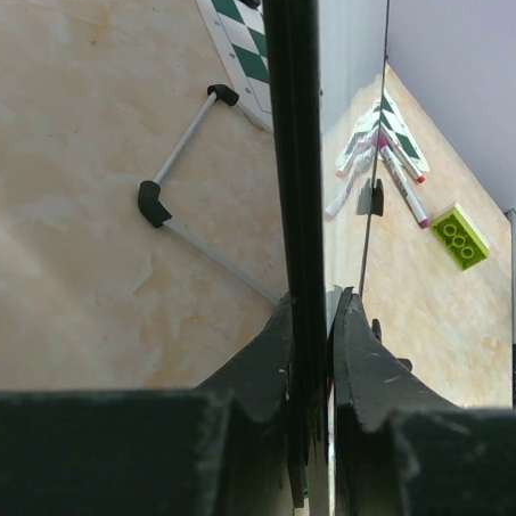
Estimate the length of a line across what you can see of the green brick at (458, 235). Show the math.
Physical size ≈ 6.8 cm
Edges: (442, 214), (478, 262)
Apparent size = √((478 - 442)² + (262 - 214)²) = 60 px
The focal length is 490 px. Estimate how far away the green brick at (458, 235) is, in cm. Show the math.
Distance from the camera = focal length × physical size / apparent size = 490 × 6.8 / 60 = 55.5 cm
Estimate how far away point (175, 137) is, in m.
0.307
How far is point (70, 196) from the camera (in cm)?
22.9
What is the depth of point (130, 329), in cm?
21.7
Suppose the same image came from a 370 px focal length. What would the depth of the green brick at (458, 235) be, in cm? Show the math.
Distance from the camera = focal length × physical size / apparent size = 370 × 6.8 / 60 = 41.9 cm
